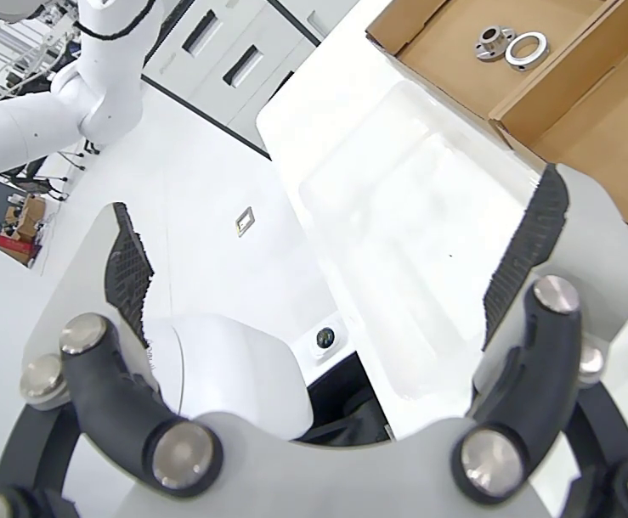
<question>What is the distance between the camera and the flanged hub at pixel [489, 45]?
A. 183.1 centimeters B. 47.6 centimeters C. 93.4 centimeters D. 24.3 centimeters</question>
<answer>B</answer>
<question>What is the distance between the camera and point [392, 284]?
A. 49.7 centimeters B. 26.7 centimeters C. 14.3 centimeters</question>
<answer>A</answer>
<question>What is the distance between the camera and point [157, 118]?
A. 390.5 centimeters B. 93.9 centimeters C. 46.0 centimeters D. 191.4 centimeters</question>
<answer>A</answer>
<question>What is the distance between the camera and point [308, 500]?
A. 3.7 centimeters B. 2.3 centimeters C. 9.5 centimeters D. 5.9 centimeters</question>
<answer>D</answer>
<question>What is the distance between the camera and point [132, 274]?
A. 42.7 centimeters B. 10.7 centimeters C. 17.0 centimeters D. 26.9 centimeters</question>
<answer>B</answer>
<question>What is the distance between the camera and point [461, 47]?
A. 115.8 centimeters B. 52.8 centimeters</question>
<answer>B</answer>
